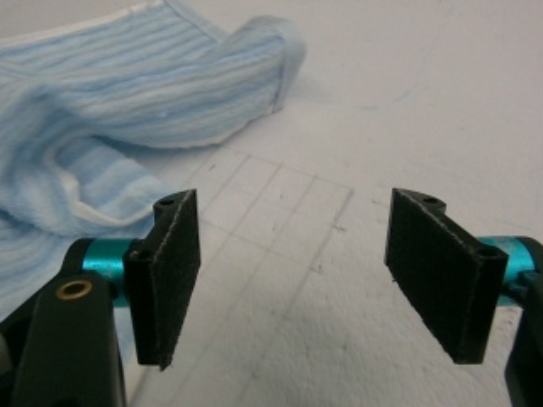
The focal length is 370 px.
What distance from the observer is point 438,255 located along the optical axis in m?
0.082

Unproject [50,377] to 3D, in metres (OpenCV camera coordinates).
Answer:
(-0.029, 0.023, 0.047)

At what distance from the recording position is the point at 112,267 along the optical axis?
7.4cm

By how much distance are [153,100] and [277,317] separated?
12.1 centimetres

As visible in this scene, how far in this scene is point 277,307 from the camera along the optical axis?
14.4 cm

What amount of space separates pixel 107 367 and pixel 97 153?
167 mm

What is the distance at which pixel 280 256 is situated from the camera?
0.158m

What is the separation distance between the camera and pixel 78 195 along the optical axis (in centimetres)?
17.8

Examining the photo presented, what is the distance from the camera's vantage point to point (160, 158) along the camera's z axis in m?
0.203

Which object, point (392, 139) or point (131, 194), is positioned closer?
point (131, 194)

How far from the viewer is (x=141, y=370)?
0.131 m

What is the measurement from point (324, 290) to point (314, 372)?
1.23 inches

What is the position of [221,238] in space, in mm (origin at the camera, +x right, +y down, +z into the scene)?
(-23, 16, 166)

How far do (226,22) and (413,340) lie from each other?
27.5cm

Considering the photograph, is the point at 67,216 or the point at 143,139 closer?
the point at 67,216

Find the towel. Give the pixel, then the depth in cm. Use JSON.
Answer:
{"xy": [24, 128], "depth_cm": 17.8}

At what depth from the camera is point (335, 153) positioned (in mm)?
196

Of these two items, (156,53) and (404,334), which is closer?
(404,334)
